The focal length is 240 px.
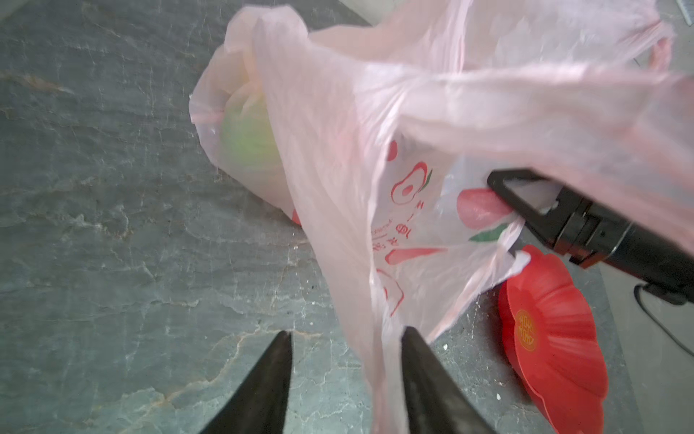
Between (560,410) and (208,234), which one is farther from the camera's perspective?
(560,410)

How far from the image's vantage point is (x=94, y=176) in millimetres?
210

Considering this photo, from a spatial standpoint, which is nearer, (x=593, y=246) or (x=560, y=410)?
(x=593, y=246)

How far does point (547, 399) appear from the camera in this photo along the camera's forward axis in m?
0.365

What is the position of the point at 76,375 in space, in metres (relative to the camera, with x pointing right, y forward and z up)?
(-0.192, 0.172, -0.113)

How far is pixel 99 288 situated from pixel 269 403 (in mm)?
210

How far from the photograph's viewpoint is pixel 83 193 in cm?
20.3

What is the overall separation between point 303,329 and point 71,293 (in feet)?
0.609

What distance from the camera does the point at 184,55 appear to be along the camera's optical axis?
0.281 m

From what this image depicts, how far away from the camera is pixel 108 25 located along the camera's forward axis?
9.94 inches

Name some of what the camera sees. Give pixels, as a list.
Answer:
- plastic bag [338, 131]

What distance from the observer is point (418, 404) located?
7.2cm

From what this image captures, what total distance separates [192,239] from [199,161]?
0.078 m

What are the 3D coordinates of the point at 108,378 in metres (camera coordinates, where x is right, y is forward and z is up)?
(-0.175, 0.179, -0.119)

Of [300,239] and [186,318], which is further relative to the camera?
[300,239]

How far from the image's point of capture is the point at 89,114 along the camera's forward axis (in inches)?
8.72

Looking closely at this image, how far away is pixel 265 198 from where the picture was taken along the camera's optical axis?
268 mm

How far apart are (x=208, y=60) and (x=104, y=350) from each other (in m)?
0.288
